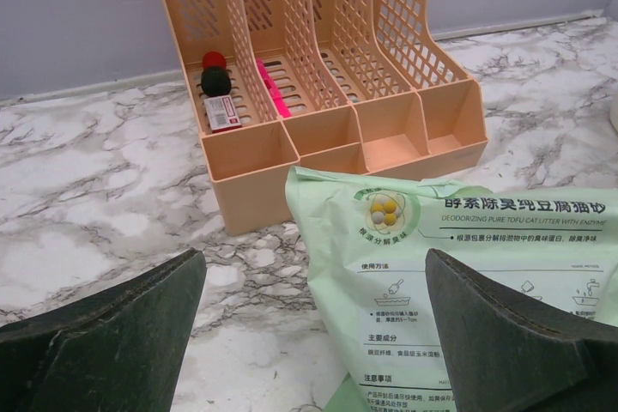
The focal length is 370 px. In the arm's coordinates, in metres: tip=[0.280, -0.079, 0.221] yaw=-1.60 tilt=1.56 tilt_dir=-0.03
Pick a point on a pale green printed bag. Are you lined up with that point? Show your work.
Pale green printed bag: at (572, 244)
Where the gripper would land if lowered vertically: (312, 391)
Offset right in the picture ≈ 0.188 m
Offset up in the picture ≈ 0.071 m
Picture right, in the arm's axes = (cos(yaw), sin(yaw)) = (cos(-1.60), sin(-1.60)) = (-0.029, -1.000)
Picture up, in the arm's axes = (-sin(yaw), cos(yaw)) = (1.000, -0.029)
Move = offset right × picture right + offset up × picture up = 0.188 × (-0.029, -1.000) + 0.071 × (1.000, -0.029) = (0.066, -0.190) m
Target = tip + move = (0.280, -0.079) + (0.066, -0.190) = (0.346, -0.269) m
Length of the move = √(0.066² + (-0.190)²) = 0.201 m
Lined up (within 0.02 m)? 0.201 ≥ 0.02, so no
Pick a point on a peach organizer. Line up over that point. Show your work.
Peach organizer: at (375, 136)
Where the gripper would land if lowered vertically: (312, 391)
Offset right in the picture ≈ 0.071 m
Offset up in the picture ≈ 0.281 m
Picture right, in the arm's axes = (cos(yaw), sin(yaw)) = (cos(-1.60), sin(-1.60)) = (-0.029, -1.000)
Picture up, in the arm's axes = (-sin(yaw), cos(yaw)) = (1.000, -0.029)
Move = offset right × picture right + offset up × picture up = 0.071 × (-0.029, -1.000) + 0.281 × (1.000, -0.029) = (0.279, -0.079) m
Target = tip + move = (0.280, -0.079) + (0.279, -0.079) = (0.559, -0.158) m
Length of the move = √(0.279² + (-0.079)²) = 0.290 m
Lined up to begin with (within 0.02 m)? 0.290 ≥ 0.02, so no
